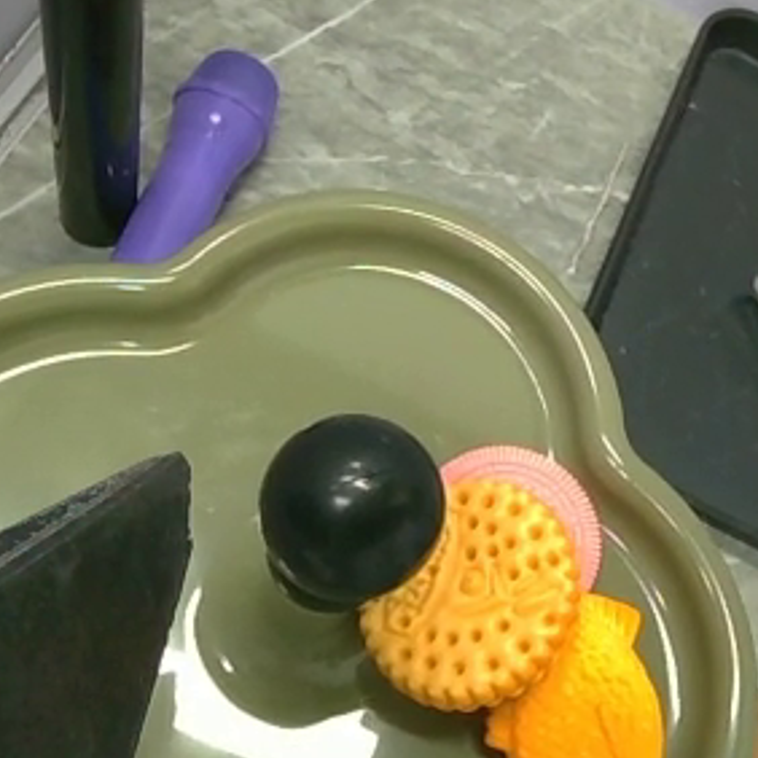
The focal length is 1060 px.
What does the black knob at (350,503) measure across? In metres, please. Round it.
Maybe 0.03 metres.
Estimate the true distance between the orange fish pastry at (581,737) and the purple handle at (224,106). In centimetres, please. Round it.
Approximately 39 centimetres.
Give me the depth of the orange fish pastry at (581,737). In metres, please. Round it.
Its depth is about 0.22 metres.
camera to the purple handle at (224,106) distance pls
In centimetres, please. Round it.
Somewhere near 51 centimetres.
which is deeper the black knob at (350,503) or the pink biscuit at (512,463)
The pink biscuit is the more distant one.
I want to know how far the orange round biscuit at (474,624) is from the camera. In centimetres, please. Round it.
Estimated at 21 centimetres.
